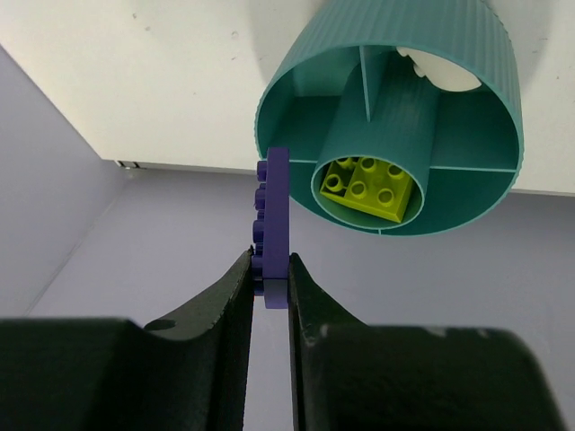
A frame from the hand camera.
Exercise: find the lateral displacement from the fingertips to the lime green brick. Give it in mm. 53 mm right
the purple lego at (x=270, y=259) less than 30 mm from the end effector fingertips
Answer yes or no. Yes
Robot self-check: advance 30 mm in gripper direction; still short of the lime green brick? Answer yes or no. Yes
